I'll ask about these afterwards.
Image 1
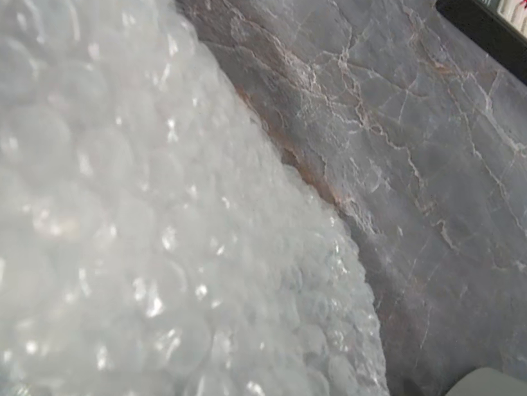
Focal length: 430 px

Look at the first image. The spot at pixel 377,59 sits 193 millimetres from the camera.
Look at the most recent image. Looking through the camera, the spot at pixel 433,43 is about 204 millimetres away.
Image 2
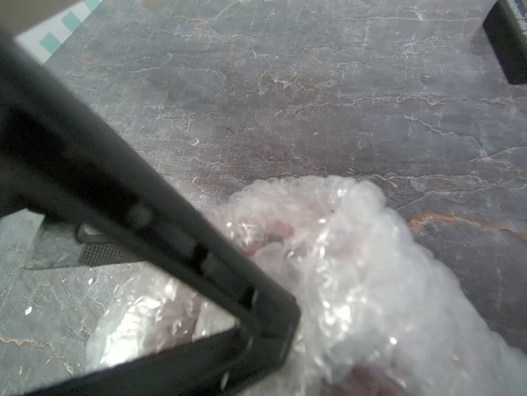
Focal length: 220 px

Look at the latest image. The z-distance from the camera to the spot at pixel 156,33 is 316 millimetres.
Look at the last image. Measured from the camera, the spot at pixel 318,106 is 211 millimetres away.
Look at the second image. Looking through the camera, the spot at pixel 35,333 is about 196 millimetres away.
